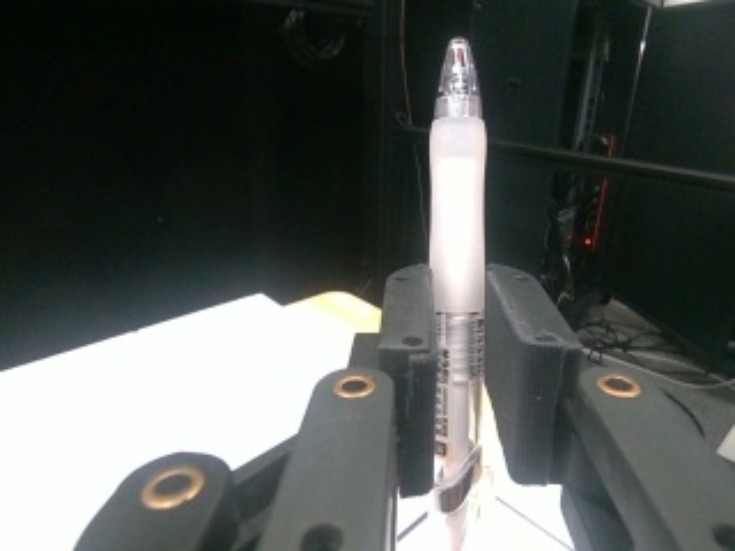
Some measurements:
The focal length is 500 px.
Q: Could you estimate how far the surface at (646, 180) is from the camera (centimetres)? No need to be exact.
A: 90 centimetres
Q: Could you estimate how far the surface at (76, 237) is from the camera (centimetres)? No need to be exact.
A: 100 centimetres
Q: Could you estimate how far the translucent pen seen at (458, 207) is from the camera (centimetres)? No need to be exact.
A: 11 centimetres
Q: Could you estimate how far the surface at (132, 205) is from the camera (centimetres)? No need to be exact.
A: 105 centimetres
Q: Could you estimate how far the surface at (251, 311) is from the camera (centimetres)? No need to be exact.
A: 50 centimetres
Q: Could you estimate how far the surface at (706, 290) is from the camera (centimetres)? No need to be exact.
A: 152 centimetres
